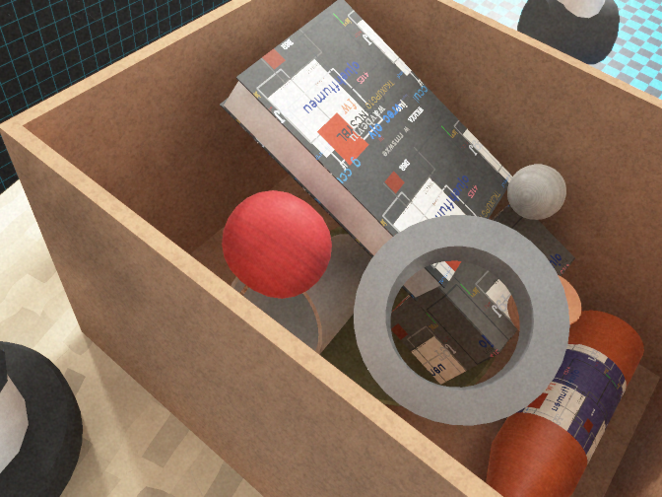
closer to viewer point (x=515, y=96) vs point (x=319, y=255): point (x=319, y=255)
closer to viewer the book at (x=364, y=135) vs point (x=242, y=145): the book at (x=364, y=135)
closer to viewer point (x=361, y=250) vs point (x=478, y=343): point (x=478, y=343)
distance camera to the ball at (x=536, y=191): 42.4 cm
